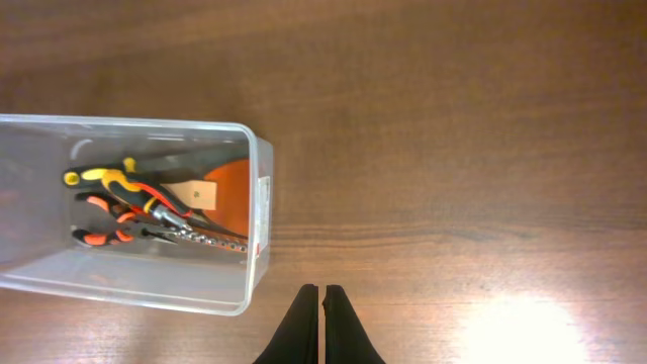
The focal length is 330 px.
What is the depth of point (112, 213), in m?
0.406
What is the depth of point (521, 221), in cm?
36.6
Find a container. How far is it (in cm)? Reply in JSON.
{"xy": [194, 278], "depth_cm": 40.1}
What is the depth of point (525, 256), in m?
0.368
